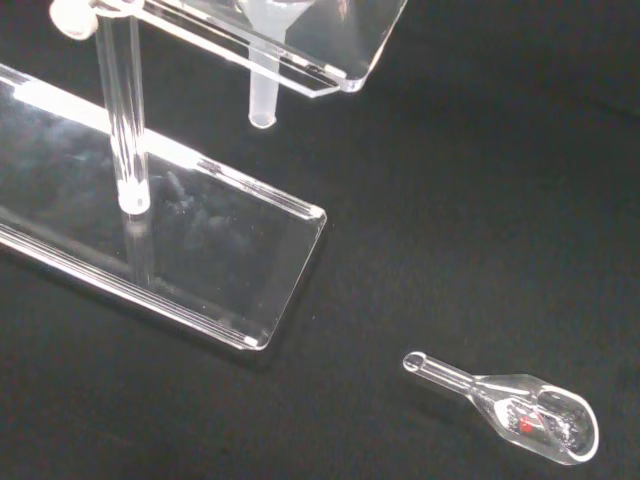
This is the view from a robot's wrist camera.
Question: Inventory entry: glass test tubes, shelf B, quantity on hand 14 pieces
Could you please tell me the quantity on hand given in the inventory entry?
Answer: 14 pieces

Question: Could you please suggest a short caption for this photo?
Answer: Clear labware on a black surface

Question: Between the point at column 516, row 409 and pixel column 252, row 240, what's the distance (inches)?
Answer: Looks like 6.6 inches.

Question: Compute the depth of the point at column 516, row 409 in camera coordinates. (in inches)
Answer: It's 12.6 inches away.

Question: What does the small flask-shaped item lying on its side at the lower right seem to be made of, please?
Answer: It seems to be made of clear glass.

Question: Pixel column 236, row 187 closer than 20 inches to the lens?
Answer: Yes.

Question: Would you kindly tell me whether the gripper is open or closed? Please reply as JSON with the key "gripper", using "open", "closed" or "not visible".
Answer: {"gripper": "not visible"}

